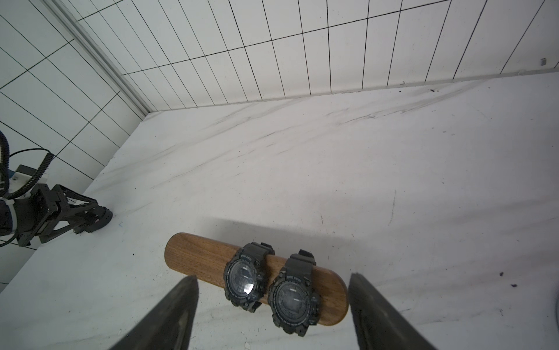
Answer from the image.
The black sport watch seen at (293, 300) is approximately 5 cm in width.
The range from the camera to the brown wooden stand is 27 cm.
The distance between the lens and the black sport watch seen at (293, 300) is 20 cm.
